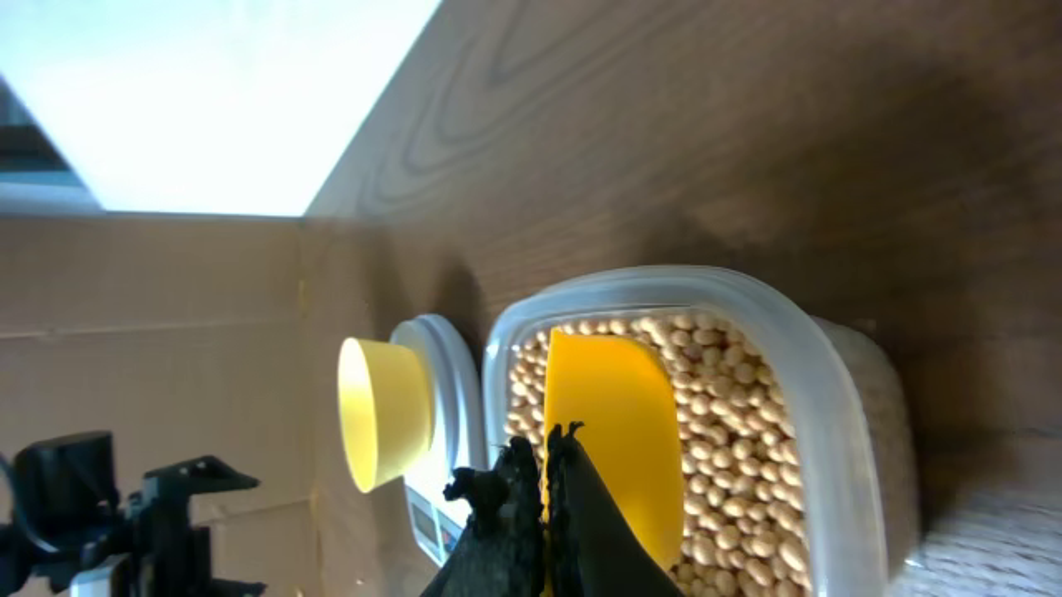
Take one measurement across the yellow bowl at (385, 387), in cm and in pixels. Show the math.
Actual size ≈ 10.1 cm
Edges: (383, 344), (389, 480)
Size in the image = √((389 - 383)² + (480 - 344)²) = 136 px
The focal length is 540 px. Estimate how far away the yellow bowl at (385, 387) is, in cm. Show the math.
Depth = focal length · actual size / size in the image = 540 · 10.1 / 136 = 40.1 cm
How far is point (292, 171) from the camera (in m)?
0.868
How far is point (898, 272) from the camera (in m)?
0.163
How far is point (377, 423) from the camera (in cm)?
37.6
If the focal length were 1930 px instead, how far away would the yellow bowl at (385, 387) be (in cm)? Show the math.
Depth = focal length · actual size / size in the image = 1930 · 10.1 / 136 = 143.3 cm
